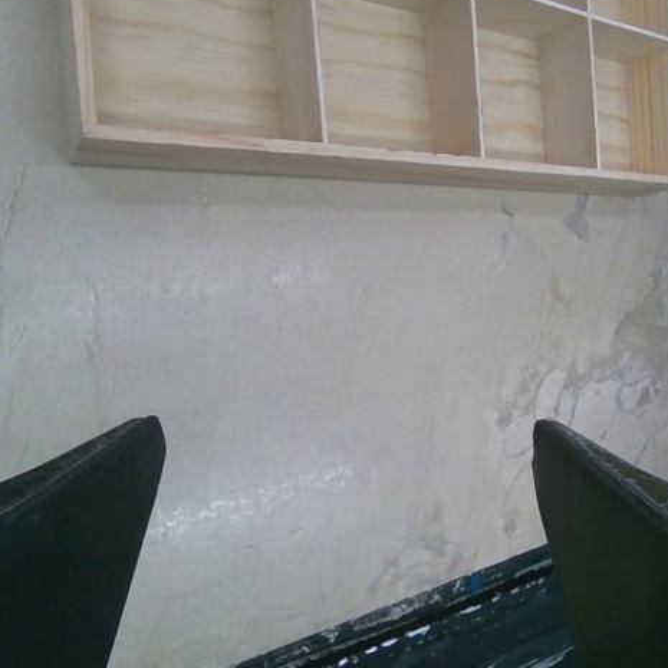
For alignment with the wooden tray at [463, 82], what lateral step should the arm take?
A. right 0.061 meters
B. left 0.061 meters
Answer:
A.
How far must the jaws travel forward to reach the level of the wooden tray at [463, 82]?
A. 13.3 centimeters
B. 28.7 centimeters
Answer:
B.
